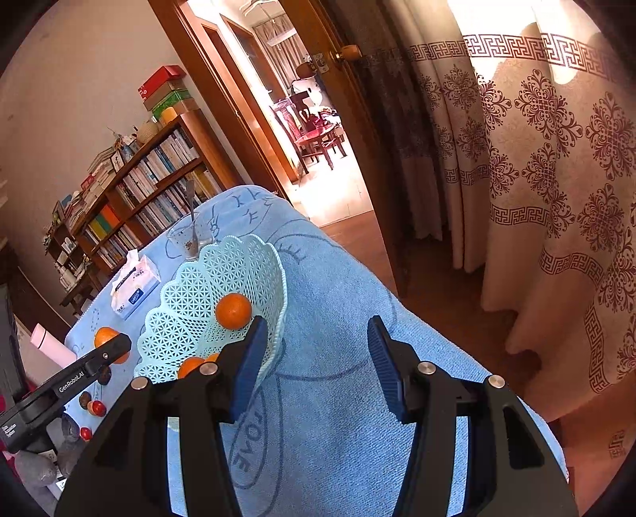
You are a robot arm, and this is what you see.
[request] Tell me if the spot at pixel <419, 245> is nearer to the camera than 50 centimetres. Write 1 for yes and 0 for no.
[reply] 0
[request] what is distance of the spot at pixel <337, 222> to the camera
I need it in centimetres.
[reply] The spot at pixel <337, 222> sits about 175 centimetres away.
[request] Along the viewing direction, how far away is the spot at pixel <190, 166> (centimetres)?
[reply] About 113 centimetres from the camera.
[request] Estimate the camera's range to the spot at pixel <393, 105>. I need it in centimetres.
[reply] Looks like 75 centimetres.
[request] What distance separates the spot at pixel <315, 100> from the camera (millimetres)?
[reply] Somewhere near 2489 millimetres.
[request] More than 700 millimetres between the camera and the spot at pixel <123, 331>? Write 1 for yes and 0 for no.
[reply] 0
